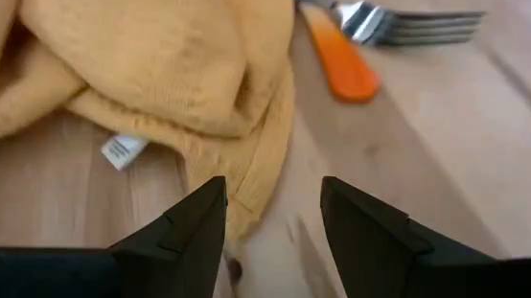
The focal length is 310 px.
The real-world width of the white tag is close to 2 cm.
